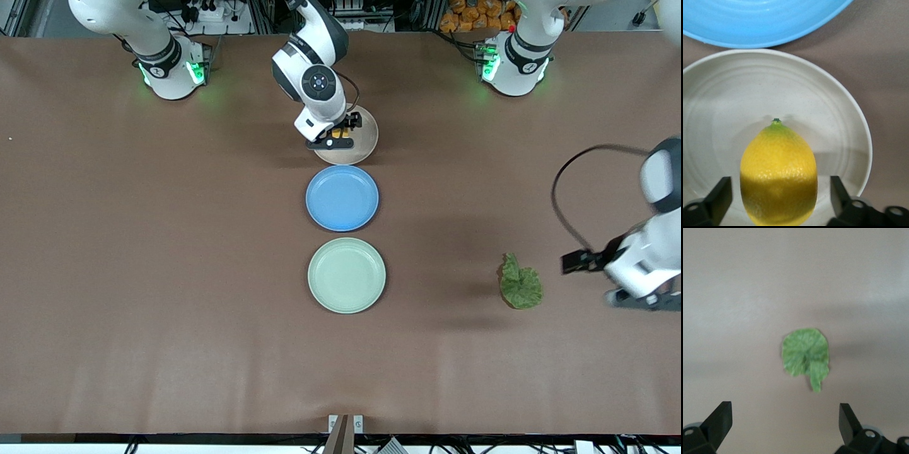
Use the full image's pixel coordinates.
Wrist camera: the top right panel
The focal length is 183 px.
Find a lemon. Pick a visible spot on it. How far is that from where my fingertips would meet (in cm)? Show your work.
Where the fingertips would meet: pixel (781, 180), depth ≈ 16.4 cm
Lemon: pixel (778, 172), depth ≈ 12.9 cm
Forward = object depth - fingertip depth = 12.9 - 16.4 = -3.5 cm
Right of the fingertips ≈ 0.0 cm
Down from the fingertips ≈ -1.8 cm
Distance = √(forward² + right² + down²) = √((-3.5)² + 0.0² + (-1.8)²) = 3.9 cm
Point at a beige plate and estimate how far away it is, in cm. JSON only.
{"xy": [683, 122], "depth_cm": 16.7}
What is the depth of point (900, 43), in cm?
14.2
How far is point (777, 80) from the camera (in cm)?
14.8
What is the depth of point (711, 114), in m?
0.169
